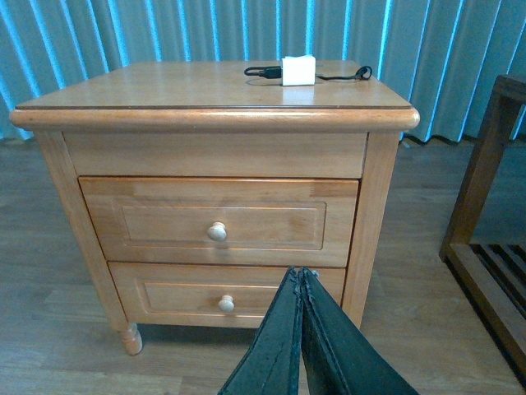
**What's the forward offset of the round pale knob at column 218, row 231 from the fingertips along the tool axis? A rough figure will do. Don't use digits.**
Two hundred ninety millimetres.

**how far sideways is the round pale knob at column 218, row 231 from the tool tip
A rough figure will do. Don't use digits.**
Seventy-one millimetres left.

